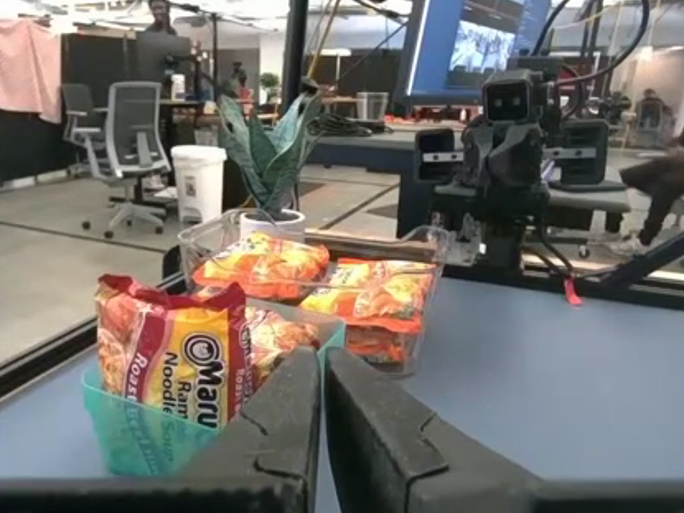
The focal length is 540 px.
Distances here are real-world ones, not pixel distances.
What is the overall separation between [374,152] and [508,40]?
43.4 cm

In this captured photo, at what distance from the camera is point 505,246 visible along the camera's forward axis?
0.748 m

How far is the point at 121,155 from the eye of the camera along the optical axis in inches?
144.45

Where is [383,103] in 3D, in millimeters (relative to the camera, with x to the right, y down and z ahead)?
(114, -446, 1601)

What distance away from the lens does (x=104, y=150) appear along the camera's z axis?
3.859 m

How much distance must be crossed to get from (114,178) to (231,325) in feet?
12.493

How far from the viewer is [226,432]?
6.7 centimetres

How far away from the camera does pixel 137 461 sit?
0.319 metres

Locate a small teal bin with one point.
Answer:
(132, 439)

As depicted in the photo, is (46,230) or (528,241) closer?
(528,241)

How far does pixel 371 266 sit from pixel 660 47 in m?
5.187

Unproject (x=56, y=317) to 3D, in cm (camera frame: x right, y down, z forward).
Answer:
(-139.7, 29.7, 245.0)

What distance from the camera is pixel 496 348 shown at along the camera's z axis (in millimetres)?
555

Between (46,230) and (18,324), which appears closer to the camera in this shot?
(18,324)

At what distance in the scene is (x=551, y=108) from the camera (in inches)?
25.02

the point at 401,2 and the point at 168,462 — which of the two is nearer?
the point at 168,462

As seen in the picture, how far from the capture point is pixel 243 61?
16.475ft

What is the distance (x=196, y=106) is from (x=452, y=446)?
4.630m
